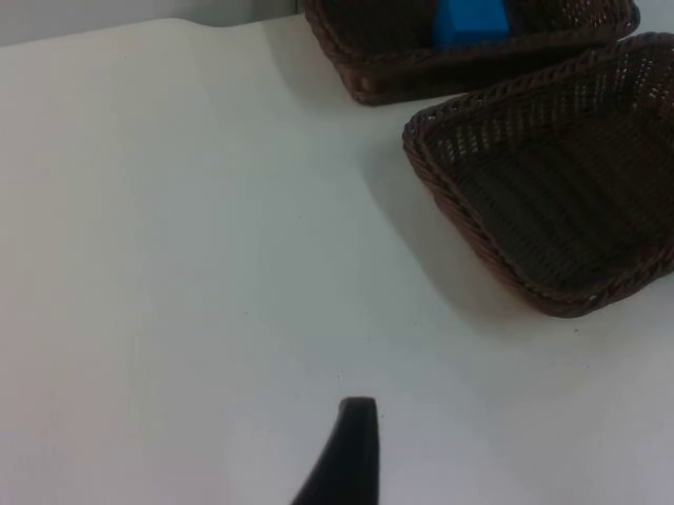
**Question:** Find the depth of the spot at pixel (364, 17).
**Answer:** 62.2cm

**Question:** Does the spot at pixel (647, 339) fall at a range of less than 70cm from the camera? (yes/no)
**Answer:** yes

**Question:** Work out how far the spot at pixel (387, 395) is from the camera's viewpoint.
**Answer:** 43.1cm

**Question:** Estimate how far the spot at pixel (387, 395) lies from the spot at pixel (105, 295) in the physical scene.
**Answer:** 20.7cm

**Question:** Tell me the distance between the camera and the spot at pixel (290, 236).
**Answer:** 49.5cm

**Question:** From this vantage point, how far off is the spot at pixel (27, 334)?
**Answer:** 43.3cm

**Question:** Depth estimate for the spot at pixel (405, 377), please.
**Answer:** 43.9cm

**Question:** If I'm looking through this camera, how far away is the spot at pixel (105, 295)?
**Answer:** 45.4cm

